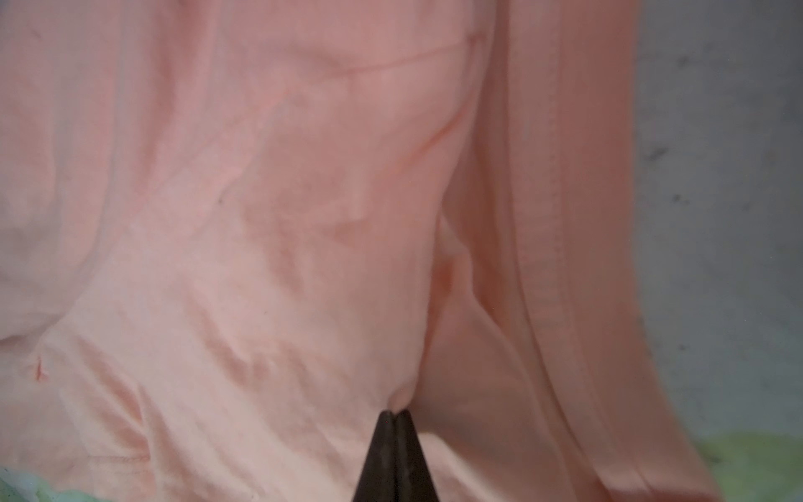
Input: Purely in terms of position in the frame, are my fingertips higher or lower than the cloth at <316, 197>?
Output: In the frame, the fingertips appear lower than the cloth at <316, 197>.
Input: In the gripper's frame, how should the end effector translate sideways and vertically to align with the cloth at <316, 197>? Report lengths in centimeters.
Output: Go 2 centimeters to the left and 7 centimeters up.
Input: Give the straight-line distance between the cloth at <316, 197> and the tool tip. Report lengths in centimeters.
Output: I'd put it at 7 centimeters.
